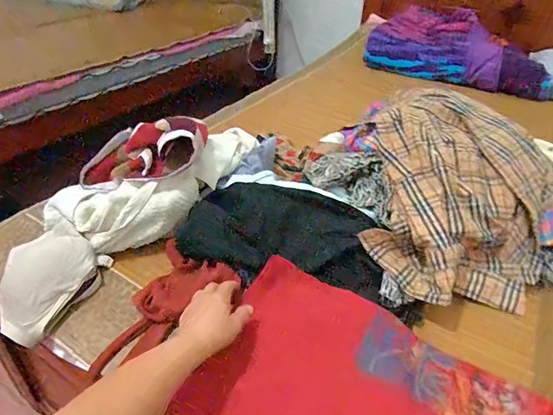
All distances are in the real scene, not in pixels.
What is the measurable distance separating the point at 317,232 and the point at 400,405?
0.892ft

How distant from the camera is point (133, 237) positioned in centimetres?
67.6

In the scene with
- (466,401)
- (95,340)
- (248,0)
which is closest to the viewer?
(466,401)

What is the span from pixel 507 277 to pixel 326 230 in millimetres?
305

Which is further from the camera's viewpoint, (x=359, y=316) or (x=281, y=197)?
(x=281, y=197)

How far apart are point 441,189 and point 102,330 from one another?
57.7 centimetres

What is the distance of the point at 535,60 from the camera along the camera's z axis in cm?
159.3

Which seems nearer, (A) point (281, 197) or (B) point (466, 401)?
(B) point (466, 401)

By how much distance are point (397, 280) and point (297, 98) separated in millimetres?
890

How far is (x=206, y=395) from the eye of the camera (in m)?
0.53

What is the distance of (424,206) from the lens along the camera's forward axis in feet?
2.14

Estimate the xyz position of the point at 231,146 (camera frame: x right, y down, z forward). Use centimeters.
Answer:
(-10.3, -13.8, 88.9)

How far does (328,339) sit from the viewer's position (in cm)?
58.2

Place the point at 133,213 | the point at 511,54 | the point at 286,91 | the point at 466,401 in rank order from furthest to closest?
the point at 511,54 > the point at 286,91 > the point at 133,213 > the point at 466,401

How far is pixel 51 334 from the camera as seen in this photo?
0.58 metres

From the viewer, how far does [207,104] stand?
2.17 metres

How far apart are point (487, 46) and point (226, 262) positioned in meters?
1.51

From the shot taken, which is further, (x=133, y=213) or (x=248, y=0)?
(x=248, y=0)

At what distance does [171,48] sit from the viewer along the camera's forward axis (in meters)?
2.00

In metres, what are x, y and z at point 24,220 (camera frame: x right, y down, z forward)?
(-0.508, 0.025, 0.770)

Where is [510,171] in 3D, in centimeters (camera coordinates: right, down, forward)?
(39.8, -6.3, 71.6)

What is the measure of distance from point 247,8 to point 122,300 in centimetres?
199.5

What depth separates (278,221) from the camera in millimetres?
686
